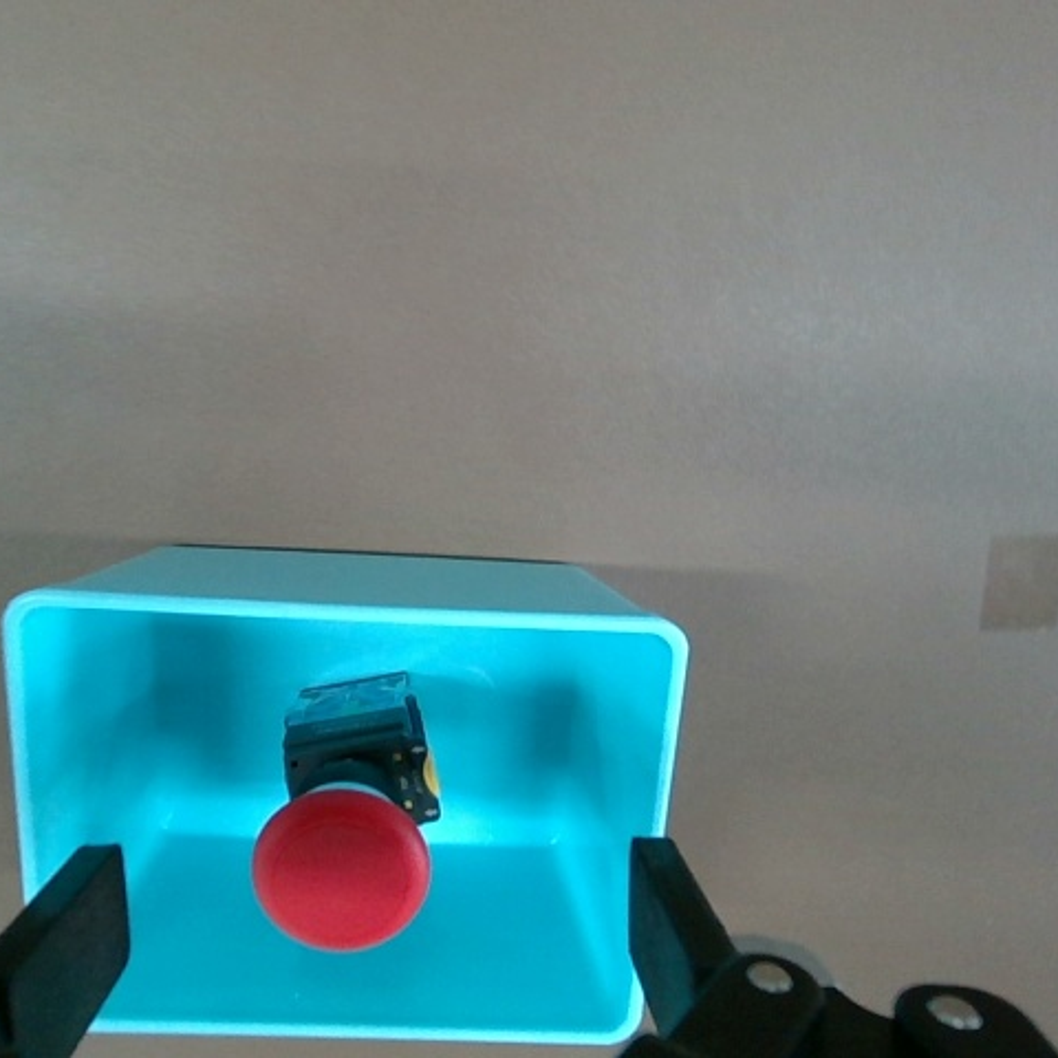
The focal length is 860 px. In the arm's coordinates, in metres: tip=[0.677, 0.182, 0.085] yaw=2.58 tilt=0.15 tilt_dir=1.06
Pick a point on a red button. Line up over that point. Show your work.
Red button: pixel (340, 871)
Where the gripper would land: (387, 807)
Error right in the image ≈ -0.011 m
Error up in the image ≈ -0.011 m
Image right, in the arm's axes = (cos(yaw), sin(yaw)) = (cos(2.58), sin(2.58)) = (-0.846, 0.533)
Image up, in the arm's axes = (-sin(yaw), cos(yaw)) = (-0.533, -0.846)
Move = error right * image right + error up * image up = -0.011 * (-0.846, 0.533) + (-0.011) * (-0.533, -0.846) = (0.015, 0.003) m
Goal = tip + move = (0.677, 0.182) + (0.015, 0.003) = (0.692, 0.185) m
Length of the move = sqrt(0.015^2 + 0.003^2) = 0.015 m
Lined up before moving (within 0.02 m)? 0.015 < 0.02, so yes
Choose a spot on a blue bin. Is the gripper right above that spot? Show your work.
Blue bin: pixel (342, 585)
Where the gripper would land: (387, 807)
Error right in the image ≈ -0.011 m
Error up in the image ≈ 0.042 m
Image right, in the arm's axes = (cos(yaw), sin(yaw)) = (cos(2.58), sin(2.58)) = (-0.846, 0.533)
Image up, in the arm's axes = (-sin(yaw), cos(yaw)) = (-0.533, -0.846)
Move = error right * image right + error up * image up = -0.011 * (-0.846, 0.533) + 0.042 * (-0.533, -0.846) = (-0.013, -0.041) m
Goal = tip + move = (0.677, 0.182) + (-0.013, -0.041) = (0.664, 0.141) m
Length of the move = sqrt((-0.013)^2 + (-0.041)^2) = 0.043 m
Lined up (within 0.02 m)? 0.043 >= 0.02, so no
